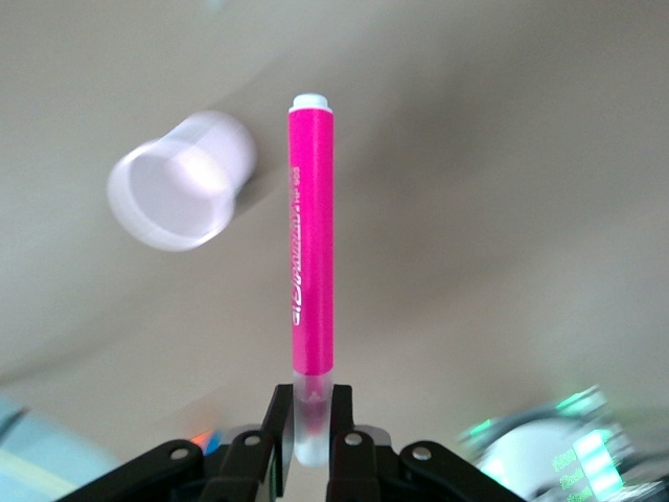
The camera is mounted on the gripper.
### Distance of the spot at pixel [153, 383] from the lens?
60.8 cm

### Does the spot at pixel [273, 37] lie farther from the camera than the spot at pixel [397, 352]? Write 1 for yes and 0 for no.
0

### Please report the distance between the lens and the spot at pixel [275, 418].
13.3 cm

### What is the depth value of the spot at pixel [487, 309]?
49.0 cm

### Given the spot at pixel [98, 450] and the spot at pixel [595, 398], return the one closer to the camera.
the spot at pixel [595, 398]

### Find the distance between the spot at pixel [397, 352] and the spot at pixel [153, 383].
37.0 cm

